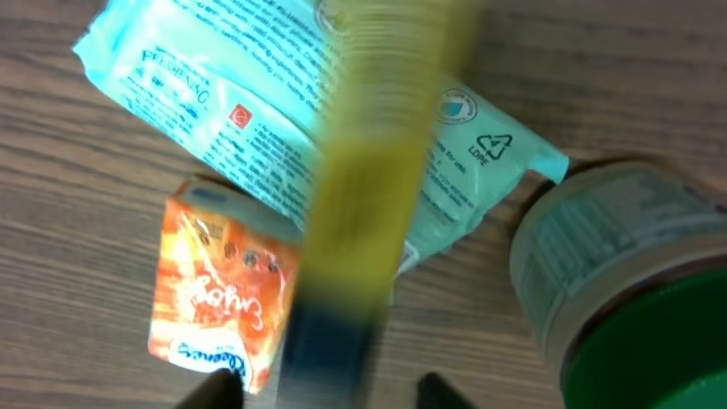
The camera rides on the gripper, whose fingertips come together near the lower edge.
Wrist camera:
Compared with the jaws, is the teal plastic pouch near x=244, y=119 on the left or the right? Left
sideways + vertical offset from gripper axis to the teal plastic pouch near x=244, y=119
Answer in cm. 2.5 centimeters left; 5.1 centimeters up
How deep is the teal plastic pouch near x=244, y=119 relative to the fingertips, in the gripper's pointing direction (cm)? 4.9 centimeters
